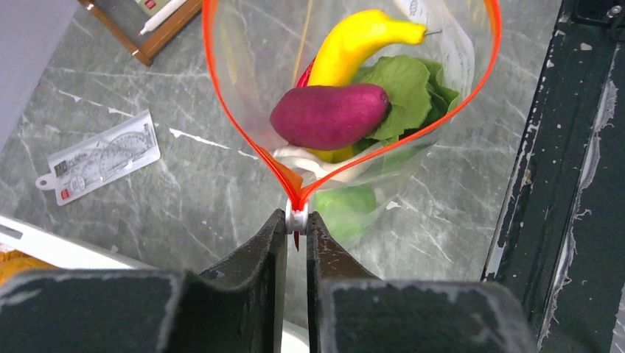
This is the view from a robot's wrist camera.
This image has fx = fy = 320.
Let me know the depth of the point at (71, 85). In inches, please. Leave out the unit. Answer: 19.7
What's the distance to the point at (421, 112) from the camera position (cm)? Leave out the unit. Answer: 19.8
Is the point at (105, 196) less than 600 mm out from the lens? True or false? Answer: true
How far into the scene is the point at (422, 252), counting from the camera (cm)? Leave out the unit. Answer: 34.9
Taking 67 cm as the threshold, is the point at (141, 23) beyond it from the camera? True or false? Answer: false
